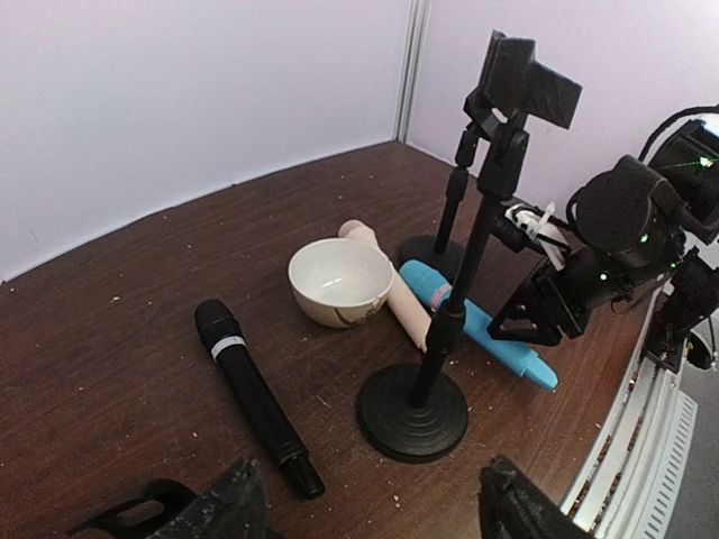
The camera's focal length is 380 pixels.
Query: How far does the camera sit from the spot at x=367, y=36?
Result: 72.9 cm
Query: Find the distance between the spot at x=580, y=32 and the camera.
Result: 55.3 cm
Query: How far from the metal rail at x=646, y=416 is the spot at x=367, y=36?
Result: 87.6 cm
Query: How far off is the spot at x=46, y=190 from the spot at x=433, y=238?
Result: 62.1 cm
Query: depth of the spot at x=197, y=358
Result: 37.7 cm
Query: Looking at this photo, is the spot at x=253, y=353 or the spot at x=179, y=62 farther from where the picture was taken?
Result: the spot at x=179, y=62
